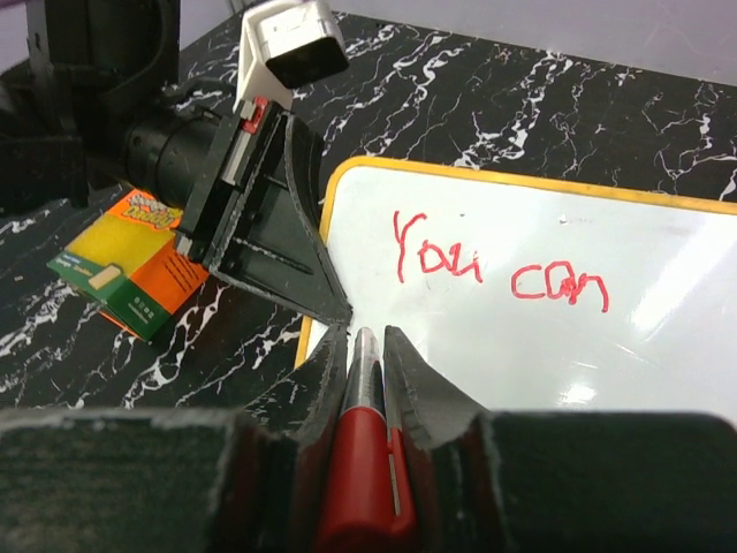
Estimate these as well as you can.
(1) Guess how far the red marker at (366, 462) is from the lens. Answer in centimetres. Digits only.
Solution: 7.4
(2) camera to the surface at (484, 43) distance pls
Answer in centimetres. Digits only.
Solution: 59.7
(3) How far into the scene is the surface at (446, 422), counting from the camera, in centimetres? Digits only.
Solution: 7.2
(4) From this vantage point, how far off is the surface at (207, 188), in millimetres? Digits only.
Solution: 238
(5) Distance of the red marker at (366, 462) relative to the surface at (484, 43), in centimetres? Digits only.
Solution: 64.5
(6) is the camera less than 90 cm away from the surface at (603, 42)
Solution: Yes
